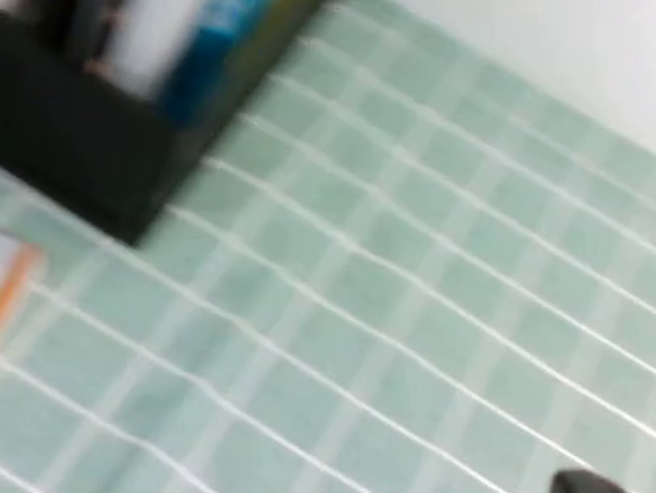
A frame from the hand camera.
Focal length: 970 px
what is distance of the table @ (414, 354) to the camera -> Estimated at 46.7 centimetres.
Find the depth of the point at (227, 8). -> Estimated at 42.2 centimetres.
From the camera, how far is the point at (202, 44)? -> 43.1 centimetres or so.
